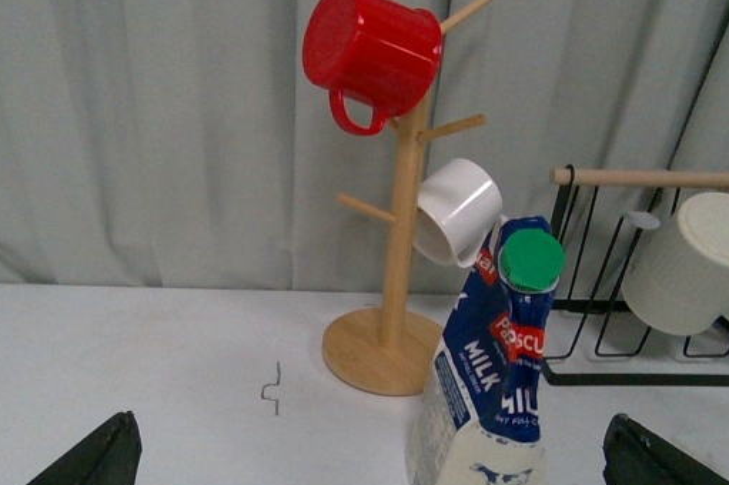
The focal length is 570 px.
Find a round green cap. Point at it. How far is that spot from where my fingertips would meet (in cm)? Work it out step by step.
Where the fingertips would meet: pixel (359, 418), depth ≈ 10.2 cm
Round green cap: pixel (532, 257), depth ≈ 28.0 cm
Ahead = object depth - fingertip depth = 28.0 - 10.2 = 17.8 cm
Right of the fingertips ≈ 10.1 cm
Down from the fingertips ≈ -4.2 cm
Total distance = sqrt(ahead^2 + right^2 + down^2) = sqrt(17.8^2 + 10.1^2 + (-4.2)^2) = 20.9 cm
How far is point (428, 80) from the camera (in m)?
0.379
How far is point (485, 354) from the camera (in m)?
0.338
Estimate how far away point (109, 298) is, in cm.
62.2
